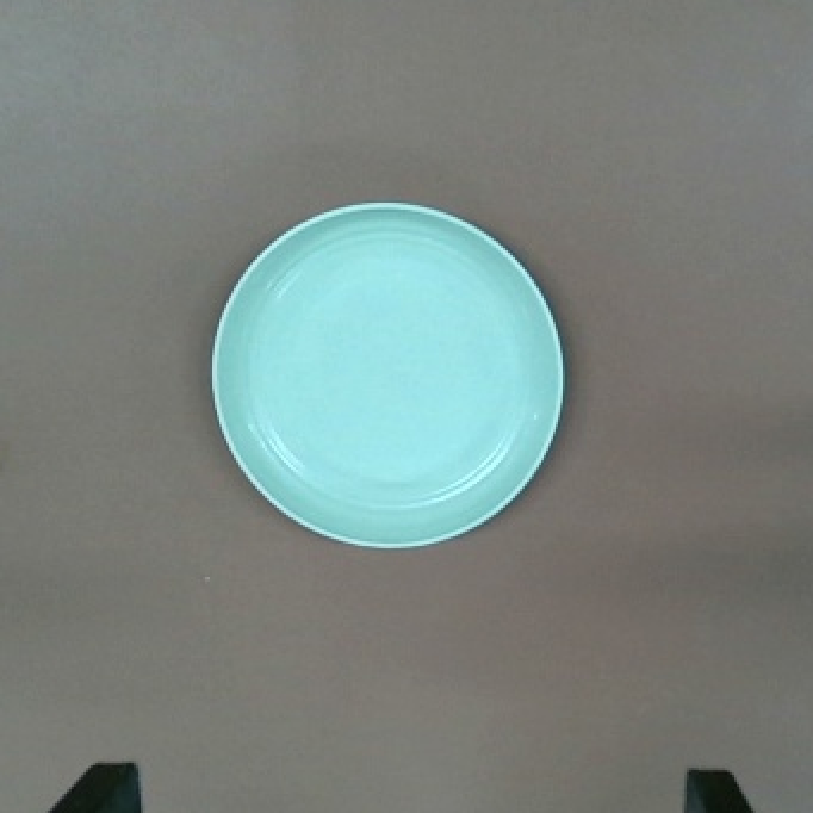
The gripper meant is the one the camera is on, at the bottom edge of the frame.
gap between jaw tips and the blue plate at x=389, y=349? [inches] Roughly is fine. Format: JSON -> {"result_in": 16}
